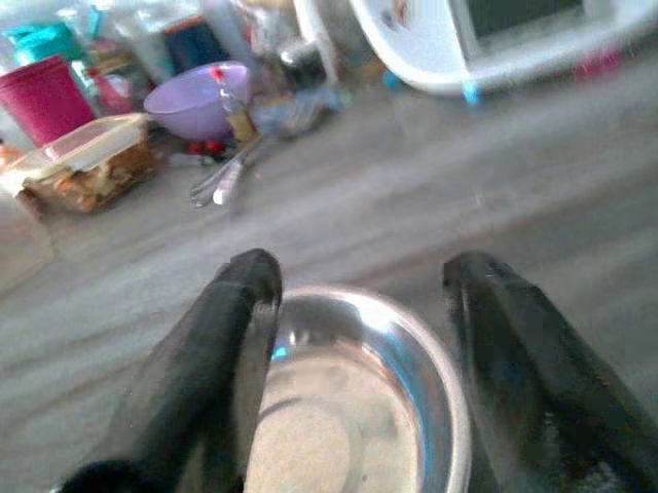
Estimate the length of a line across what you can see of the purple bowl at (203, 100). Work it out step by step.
Actual size ≈ 13.5 cm
Opposite edges: (144, 105), (248, 98)
Size in pixels = √((248 - 144)² + (105 - 98)²) = 104 px
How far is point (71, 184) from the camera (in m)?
0.44
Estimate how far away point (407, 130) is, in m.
0.38
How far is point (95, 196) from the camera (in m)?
0.46
